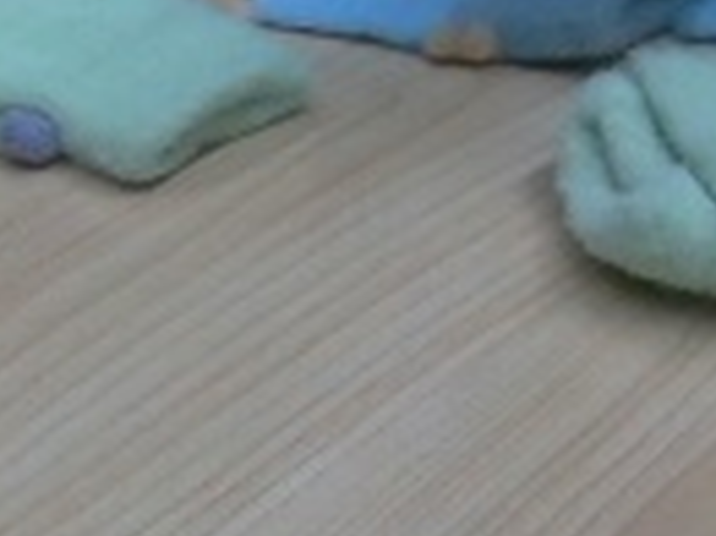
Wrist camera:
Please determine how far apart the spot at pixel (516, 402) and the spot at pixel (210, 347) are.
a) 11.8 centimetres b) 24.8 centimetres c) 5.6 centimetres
c)
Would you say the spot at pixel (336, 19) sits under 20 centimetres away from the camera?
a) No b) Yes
a)
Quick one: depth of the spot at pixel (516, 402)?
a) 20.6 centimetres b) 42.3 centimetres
a)
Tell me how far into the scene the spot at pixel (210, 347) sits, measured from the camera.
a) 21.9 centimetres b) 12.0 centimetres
a)
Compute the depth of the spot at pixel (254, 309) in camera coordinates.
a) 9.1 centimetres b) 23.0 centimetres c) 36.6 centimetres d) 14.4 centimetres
b)
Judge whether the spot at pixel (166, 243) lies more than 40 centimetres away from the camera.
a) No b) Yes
a)
